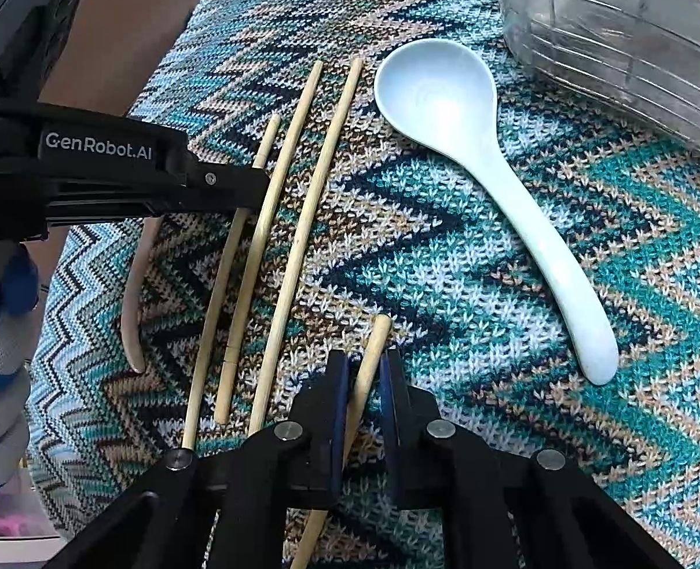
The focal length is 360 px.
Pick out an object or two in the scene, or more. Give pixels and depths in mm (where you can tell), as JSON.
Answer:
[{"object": "stray short chopstick", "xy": [369, 368], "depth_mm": 120}, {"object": "clear wire-framed utensil basket", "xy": [644, 20]}]

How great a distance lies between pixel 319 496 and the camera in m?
0.066

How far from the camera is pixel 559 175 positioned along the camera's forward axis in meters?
0.113

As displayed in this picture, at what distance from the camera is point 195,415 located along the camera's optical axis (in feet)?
0.468

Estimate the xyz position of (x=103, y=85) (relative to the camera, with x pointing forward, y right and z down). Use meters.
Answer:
(0.316, -0.313, -0.244)

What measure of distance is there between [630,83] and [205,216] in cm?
20.9

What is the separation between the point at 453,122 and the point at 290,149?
7.8 centimetres

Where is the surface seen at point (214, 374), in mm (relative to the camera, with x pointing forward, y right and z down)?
(148, -60, 40)

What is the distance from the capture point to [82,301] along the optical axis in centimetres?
21.7

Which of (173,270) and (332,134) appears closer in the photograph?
(332,134)

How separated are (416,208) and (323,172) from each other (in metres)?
0.045

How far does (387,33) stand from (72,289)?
0.299 metres

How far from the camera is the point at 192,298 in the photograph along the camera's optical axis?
0.165 m

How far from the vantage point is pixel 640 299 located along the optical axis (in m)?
0.091

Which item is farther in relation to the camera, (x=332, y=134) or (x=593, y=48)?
(x=332, y=134)

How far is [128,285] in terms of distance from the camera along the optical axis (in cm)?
17.3

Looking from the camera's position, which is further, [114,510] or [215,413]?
[215,413]

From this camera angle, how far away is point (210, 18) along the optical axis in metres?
0.278
